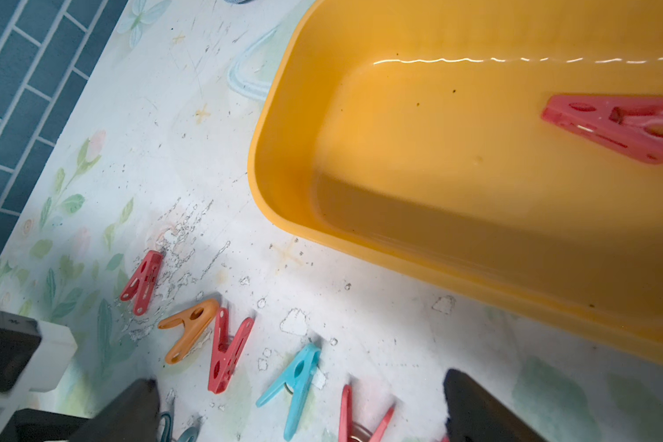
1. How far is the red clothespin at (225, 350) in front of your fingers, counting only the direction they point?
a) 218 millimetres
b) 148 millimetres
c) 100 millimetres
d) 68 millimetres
c)
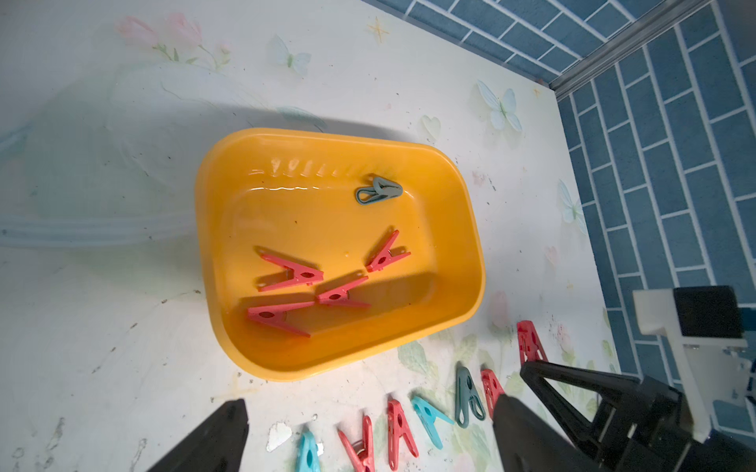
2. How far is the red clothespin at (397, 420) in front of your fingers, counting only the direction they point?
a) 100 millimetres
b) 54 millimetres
a)
